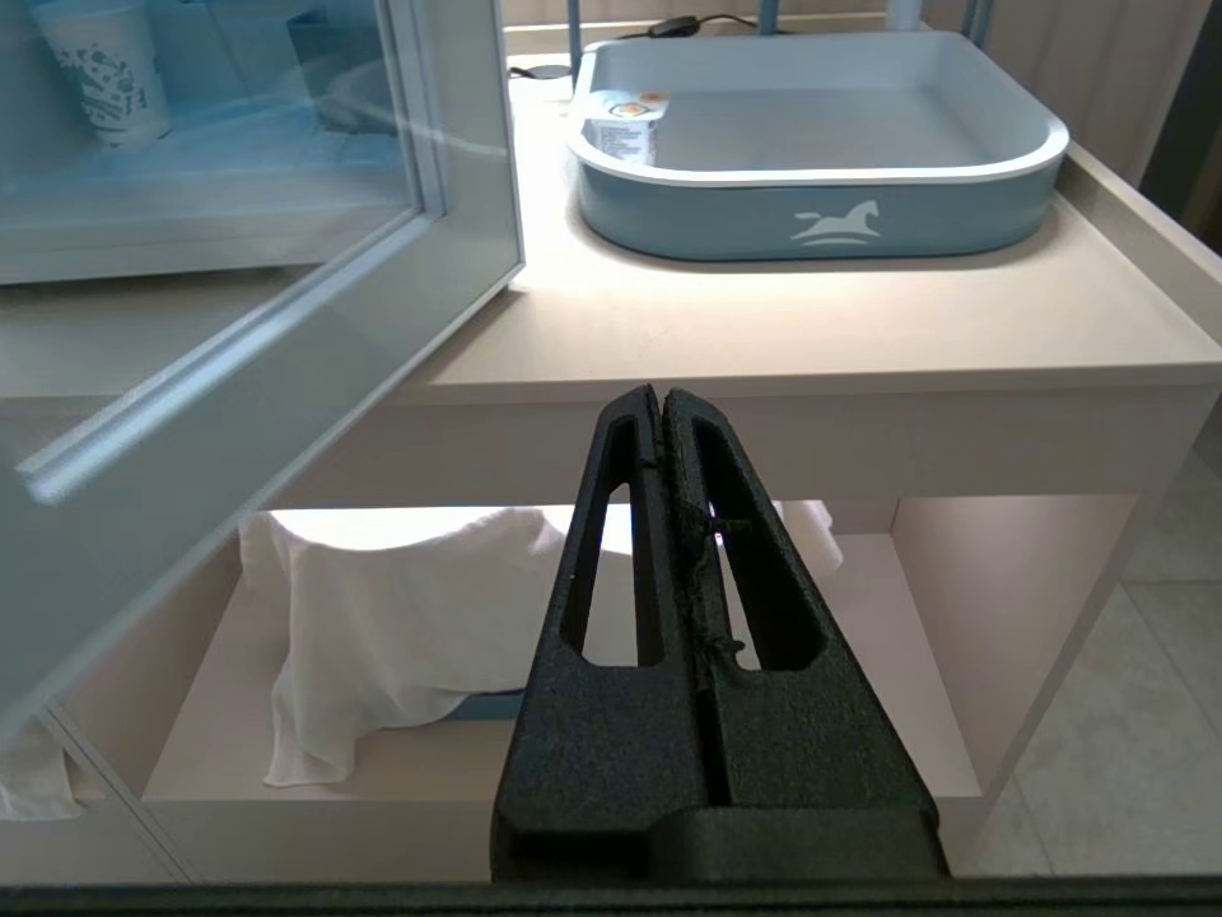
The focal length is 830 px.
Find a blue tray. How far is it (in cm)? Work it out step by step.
Location: (920, 215)
Edges: (573, 153), (1068, 139)
Apparent span = √((1068 − 573)² + (153 − 139)²) = 495 px
Physical span ≈ 32.6 cm
Depth = focal length × physical span / apparent span = 830 × 32.6 / 495 = 54.7 cm
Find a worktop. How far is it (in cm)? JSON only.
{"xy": [856, 320], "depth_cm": 49.2}
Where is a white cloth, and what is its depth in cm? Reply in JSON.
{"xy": [387, 638], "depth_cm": 76.5}
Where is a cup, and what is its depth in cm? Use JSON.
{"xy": [110, 71], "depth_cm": 58.3}
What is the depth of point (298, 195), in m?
0.536
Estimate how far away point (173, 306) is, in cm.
53.3
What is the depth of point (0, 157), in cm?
55.1
